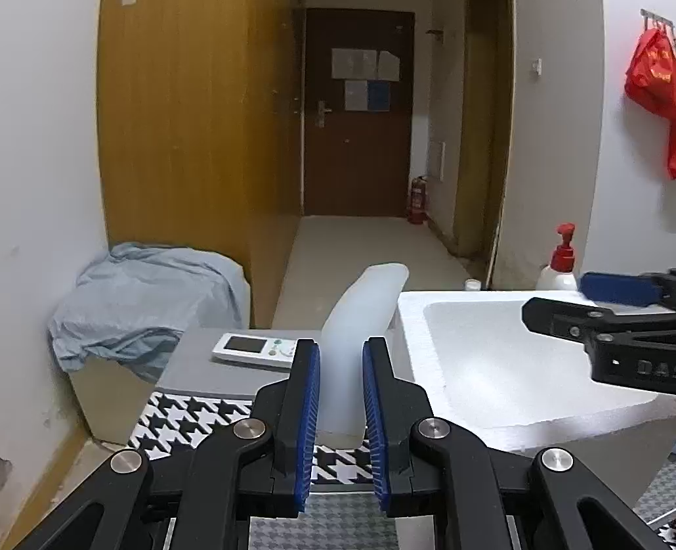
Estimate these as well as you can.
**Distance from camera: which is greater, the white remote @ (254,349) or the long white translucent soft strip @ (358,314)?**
The white remote.

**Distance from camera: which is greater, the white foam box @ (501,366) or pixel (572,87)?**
Pixel (572,87).

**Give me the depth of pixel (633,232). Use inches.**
Roughly 52.0 inches.

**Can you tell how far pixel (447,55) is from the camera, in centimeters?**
Roughly 287.1 centimeters.

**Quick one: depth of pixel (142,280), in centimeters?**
Roughly 123.6 centimeters.

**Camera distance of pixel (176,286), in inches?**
Roughly 47.6 inches.

